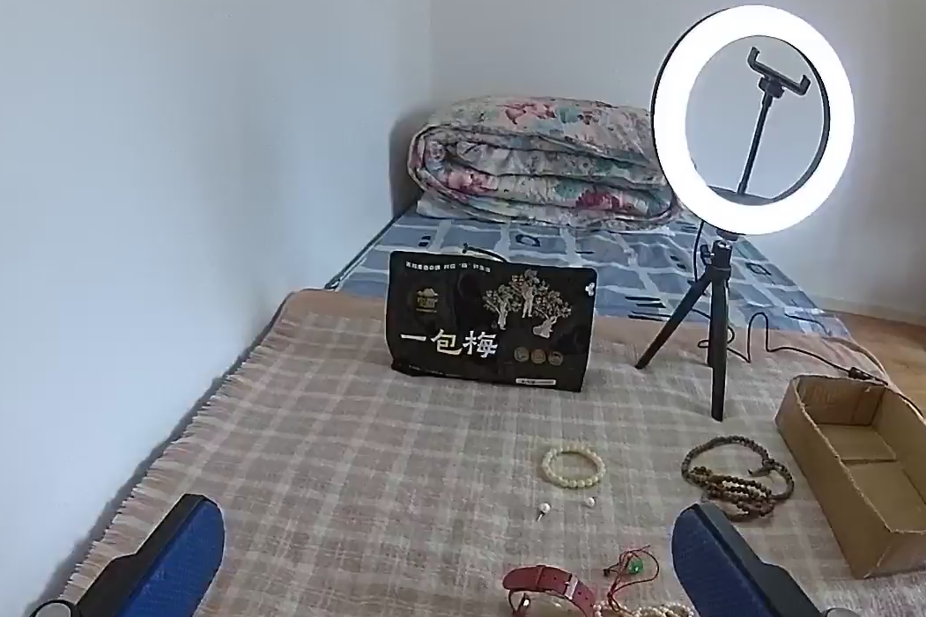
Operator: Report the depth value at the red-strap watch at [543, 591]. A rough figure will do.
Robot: 13 in.
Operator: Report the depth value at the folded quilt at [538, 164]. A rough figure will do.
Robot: 51 in.
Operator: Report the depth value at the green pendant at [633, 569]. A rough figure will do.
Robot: 15 in.
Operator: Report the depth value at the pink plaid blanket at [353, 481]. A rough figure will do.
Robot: 19 in.
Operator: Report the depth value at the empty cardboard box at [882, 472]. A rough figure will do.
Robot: 18 in.
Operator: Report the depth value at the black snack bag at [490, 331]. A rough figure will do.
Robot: 24 in.
